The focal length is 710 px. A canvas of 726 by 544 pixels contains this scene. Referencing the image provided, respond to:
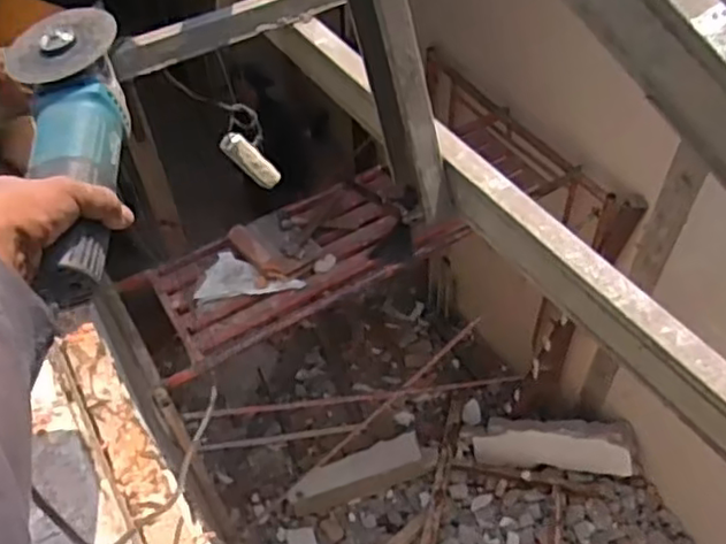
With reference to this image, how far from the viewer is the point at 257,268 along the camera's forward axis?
2486mm

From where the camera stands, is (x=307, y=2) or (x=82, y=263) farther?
(x=307, y=2)

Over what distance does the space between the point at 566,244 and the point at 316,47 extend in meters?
0.51

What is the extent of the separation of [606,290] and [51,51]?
0.58m

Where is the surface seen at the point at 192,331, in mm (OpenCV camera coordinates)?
(-566, 199, 2368)

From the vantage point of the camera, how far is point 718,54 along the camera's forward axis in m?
0.52

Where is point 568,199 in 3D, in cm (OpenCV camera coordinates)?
(80.9, -28.5, 279.2)

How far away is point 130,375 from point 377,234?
3.211 feet

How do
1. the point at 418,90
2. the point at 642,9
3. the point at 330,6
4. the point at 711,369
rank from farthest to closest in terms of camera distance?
1. the point at 330,6
2. the point at 418,90
3. the point at 711,369
4. the point at 642,9

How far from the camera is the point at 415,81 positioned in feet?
2.79

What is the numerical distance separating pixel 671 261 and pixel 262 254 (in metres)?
1.54

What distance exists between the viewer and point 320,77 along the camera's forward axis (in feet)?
3.61

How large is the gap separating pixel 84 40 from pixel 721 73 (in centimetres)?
49.1

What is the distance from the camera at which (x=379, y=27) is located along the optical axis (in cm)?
81.7

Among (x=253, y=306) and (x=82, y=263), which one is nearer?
(x=82, y=263)

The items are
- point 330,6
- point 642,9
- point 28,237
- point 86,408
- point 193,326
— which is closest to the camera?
point 28,237

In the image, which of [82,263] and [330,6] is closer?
[82,263]

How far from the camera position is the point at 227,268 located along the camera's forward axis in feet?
8.19

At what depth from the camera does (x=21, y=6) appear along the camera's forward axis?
1.03 m

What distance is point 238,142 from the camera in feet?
4.89

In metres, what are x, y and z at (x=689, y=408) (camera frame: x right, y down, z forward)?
(0.329, 0.138, 0.716)

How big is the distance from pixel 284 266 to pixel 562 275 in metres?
1.74

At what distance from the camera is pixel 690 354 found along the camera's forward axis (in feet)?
2.29
